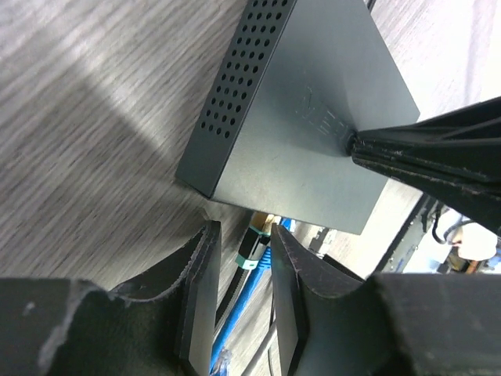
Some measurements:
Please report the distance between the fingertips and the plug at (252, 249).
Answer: 12 mm
